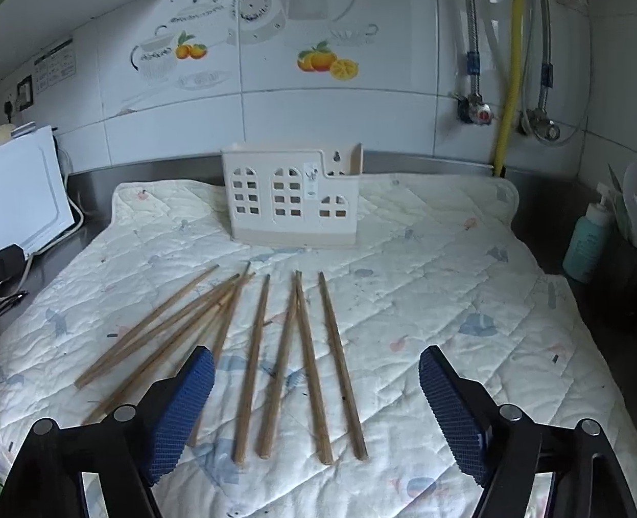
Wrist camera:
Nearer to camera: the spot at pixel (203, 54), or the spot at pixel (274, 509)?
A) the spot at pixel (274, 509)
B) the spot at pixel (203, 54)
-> A
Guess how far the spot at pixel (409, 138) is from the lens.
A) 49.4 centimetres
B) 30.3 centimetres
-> A
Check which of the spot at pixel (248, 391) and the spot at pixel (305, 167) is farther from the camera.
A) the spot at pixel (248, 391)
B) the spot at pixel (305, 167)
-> B
